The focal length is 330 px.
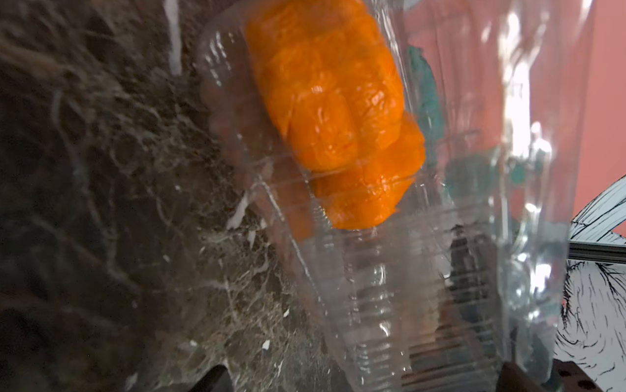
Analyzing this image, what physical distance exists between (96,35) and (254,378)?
13.4cm

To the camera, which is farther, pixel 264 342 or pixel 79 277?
pixel 264 342

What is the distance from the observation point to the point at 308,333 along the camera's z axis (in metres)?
0.20

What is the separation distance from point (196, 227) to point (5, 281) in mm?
49

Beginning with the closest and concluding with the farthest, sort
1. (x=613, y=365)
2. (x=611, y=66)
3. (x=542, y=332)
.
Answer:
(x=542, y=332)
(x=611, y=66)
(x=613, y=365)

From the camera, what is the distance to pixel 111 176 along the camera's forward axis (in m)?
0.09

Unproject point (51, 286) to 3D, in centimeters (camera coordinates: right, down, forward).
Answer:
(-5.6, 1.9, 8.2)

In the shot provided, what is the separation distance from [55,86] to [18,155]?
1.6 centimetres

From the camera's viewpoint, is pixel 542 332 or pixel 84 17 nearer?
pixel 84 17

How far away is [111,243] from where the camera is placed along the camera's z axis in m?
0.09

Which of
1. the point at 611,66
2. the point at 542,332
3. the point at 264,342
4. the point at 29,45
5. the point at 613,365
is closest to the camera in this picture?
the point at 29,45

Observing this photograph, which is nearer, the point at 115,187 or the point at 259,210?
the point at 115,187

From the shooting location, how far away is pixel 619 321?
655mm

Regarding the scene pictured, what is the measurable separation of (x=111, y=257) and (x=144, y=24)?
59 millimetres

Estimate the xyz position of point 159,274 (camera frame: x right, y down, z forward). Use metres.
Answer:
(-0.044, 0.022, 0.107)

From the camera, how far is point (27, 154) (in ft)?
0.25

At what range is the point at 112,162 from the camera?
0.09m

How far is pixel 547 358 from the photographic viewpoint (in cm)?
13.4

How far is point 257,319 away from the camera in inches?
6.09

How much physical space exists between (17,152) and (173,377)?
0.07 meters

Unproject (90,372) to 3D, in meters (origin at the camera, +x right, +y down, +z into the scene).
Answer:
(-0.053, 0.040, 0.091)

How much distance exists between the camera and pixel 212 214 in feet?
0.41
